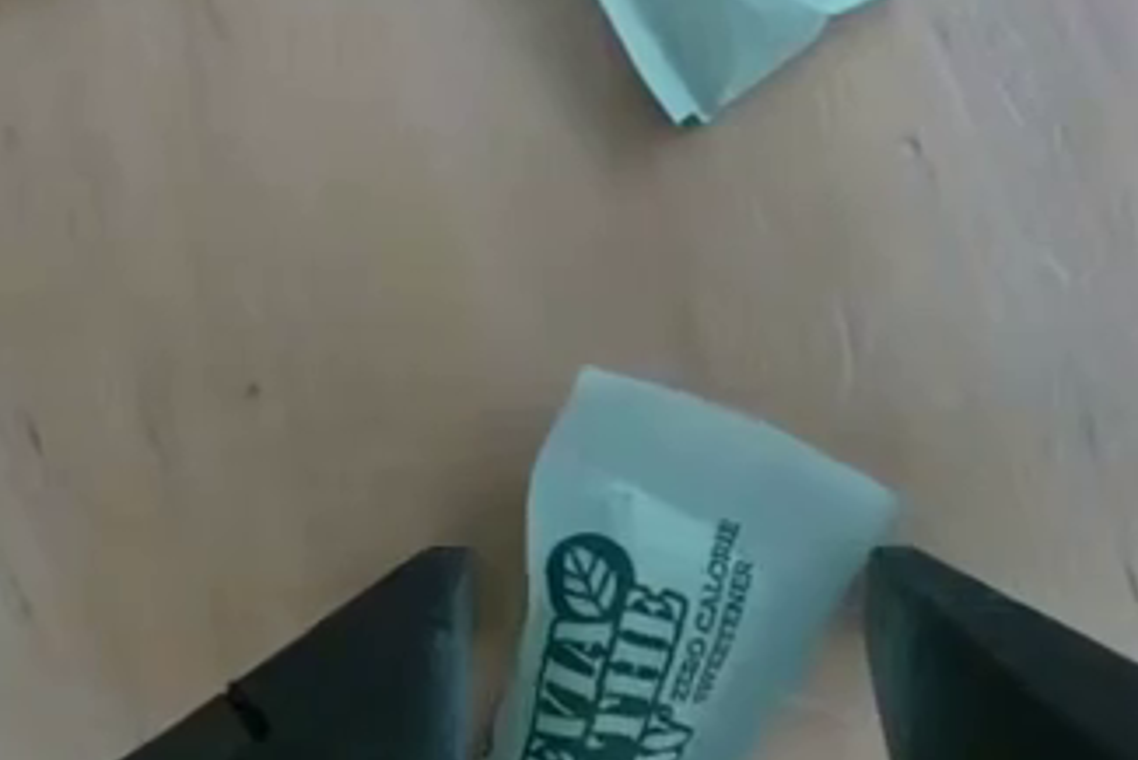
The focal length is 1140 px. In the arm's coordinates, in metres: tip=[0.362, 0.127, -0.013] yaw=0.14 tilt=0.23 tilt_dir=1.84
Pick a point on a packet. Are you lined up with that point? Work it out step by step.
Packet: pixel (705, 530)
Where the gripper would land: (696, 608)
Error right in the image ≈ 0.000 m
Error up in the image ≈ 0.009 m
Image right, in the arm's axes = (cos(yaw), sin(yaw)) = (cos(0.14), sin(0.14)) = (0.990, 0.140)
Image up, in the arm's axes = (-sin(yaw), cos(yaw)) = (-0.140, 0.990)
Move = error right × image right + error up × image up = 0.000 × (0.990, 0.140) + 0.009 × (-0.140, 0.990) = (-0.001, 0.009) m
Target = tip + move = (0.362, 0.127) + (-0.001, 0.009) = (0.361, 0.136) m
Distance to move = √((-0.001)² + 0.009²) = 0.009 m
Lined up (within 0.02 m)? 0.009 < 0.02, so yes
